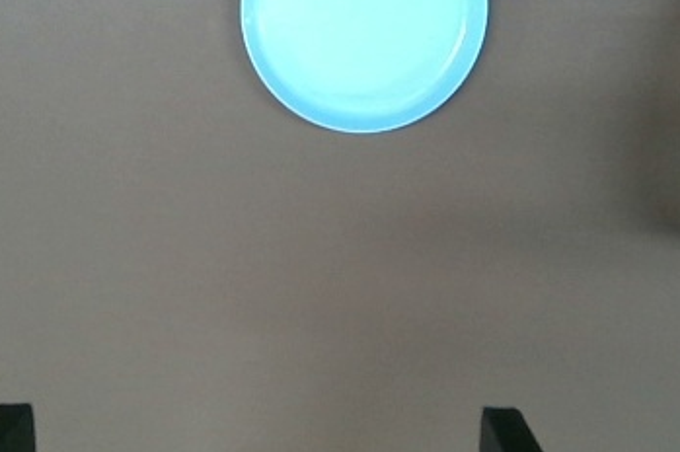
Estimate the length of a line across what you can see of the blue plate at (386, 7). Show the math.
Real size ~ 18.5 cm
Endpoints: (242, 7), (486, 7)
Size in pixels = 486 - 242 = 244 px
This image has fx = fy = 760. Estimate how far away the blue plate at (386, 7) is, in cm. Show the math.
Distance from the camera = focal length * real size / size in pixels = 760 * 18.5 / 244 = 57.6 cm
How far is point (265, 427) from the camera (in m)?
0.668
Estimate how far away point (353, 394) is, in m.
0.657
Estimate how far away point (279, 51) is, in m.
0.592
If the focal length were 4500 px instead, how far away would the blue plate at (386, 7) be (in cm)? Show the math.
Distance from the camera = focal length * real size / size in pixels = 4500 * 18.5 / 244 = 341.2 cm
